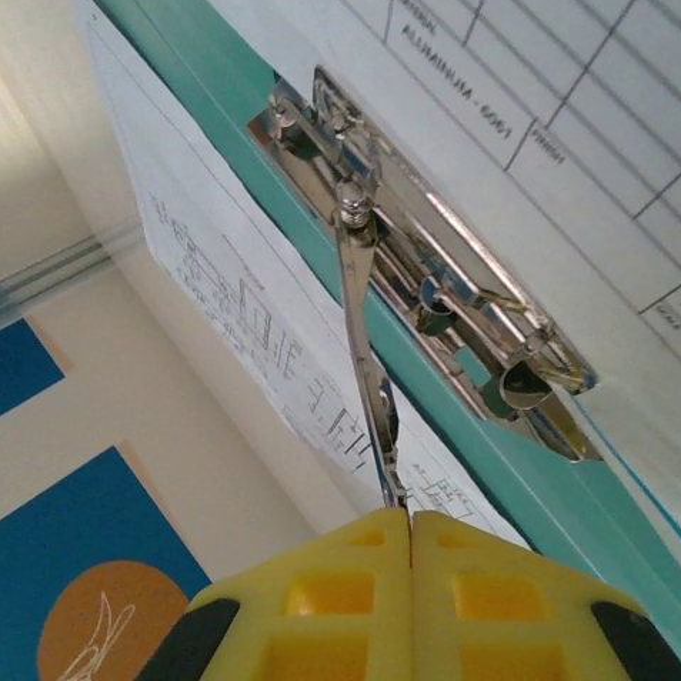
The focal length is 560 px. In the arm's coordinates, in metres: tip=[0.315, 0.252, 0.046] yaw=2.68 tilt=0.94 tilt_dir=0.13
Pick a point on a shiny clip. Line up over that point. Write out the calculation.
Shiny clip: at (424, 303)
Going straight down, the gripper lands at: (546, 421)
Gap right in the image ~ -0.034 m
Gap up in the image ~ 0.005 m
Image right, in the arm's axes = (cos(yaw), sin(yaw)) = (cos(2.68), sin(2.68)) = (-0.895, 0.445)
Image up, in the arm's axes = (-sin(yaw), cos(yaw)) = (-0.445, -0.895)
Move = gap right * image right + gap up * image up = -0.034 * (-0.895, 0.445) + 0.005 * (-0.445, -0.895) = (0.028, -0.020) m
Target = tip + move = (0.315, 0.252) + (0.028, -0.020) = (0.343, 0.232) m
Distance to move = sqrt(0.028**2 + (-0.020)**2) = 0.034 m
Lined up already (within 0.02 m)? 0.034 >= 0.02, so no
